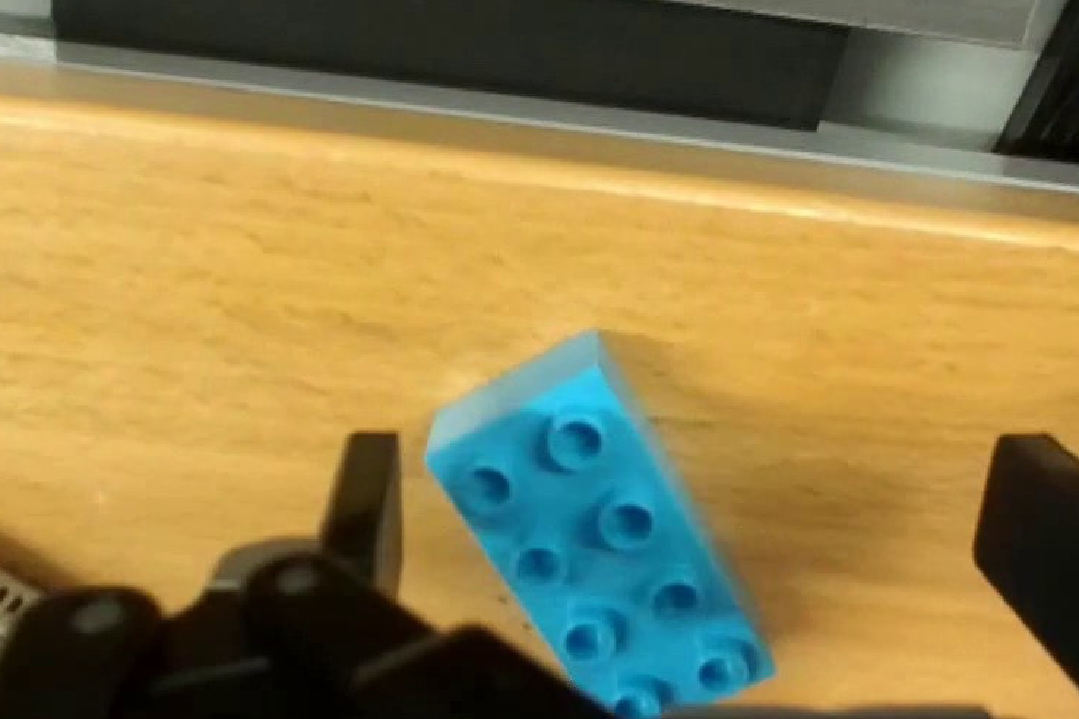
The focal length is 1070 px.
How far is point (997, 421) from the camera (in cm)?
23.9
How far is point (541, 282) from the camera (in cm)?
23.0
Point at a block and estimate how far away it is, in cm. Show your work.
Location: (551, 469)
Edge pixels: (514, 595), (688, 496)
Span in pixels = sqrt((688 - 514)^2 + (595 - 496)^2) = 200 px
Actual span ≈ 4.4 cm
Distance = focal length * actual span / span in pixels = 1070 * 4.4 / 200 = 23.5 cm
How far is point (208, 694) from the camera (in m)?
0.110
